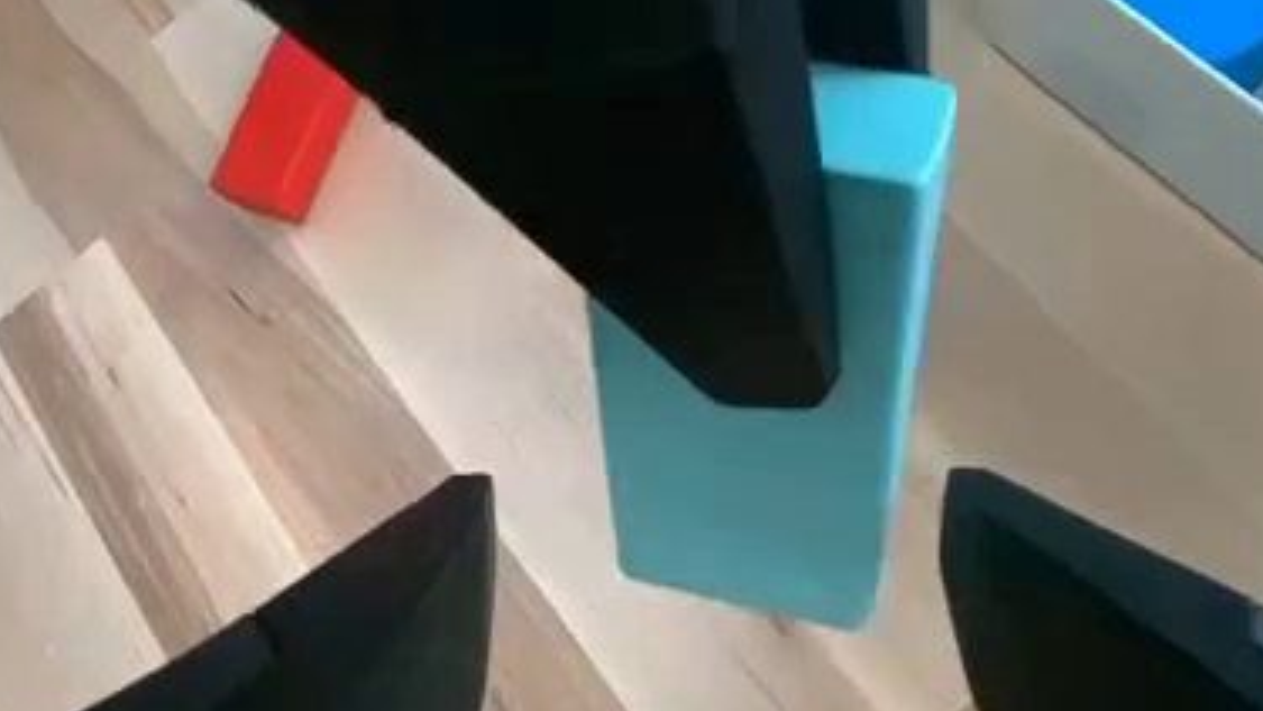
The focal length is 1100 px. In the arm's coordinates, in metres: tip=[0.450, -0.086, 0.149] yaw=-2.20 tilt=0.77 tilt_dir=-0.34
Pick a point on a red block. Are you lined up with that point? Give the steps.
Red block: at (287, 129)
Going straight down, the gripper lands at: (854, 646)
Error right in the image ≈ -0.143 m
Error up in the image ≈ 0.138 m
Image right, in the arm's axes = (cos(yaw), sin(yaw)) = (cos(-2.20), sin(-2.20)) = (-0.589, -0.808)
Image up, in the arm's axes = (-sin(yaw), cos(yaw)) = (0.808, -0.589)
Move = error right × image right + error up × image up = -0.143 × (-0.589, -0.808) + 0.138 × (0.808, -0.589) = (0.196, 0.034) m
Target = tip + move = (0.450, -0.086) + (0.196, 0.034) = (0.646, -0.052) m
Distance to move = √(0.196² + 0.034²) = 0.199 m
Lined up (within 0.02 m)? 0.199 ≥ 0.02, so no
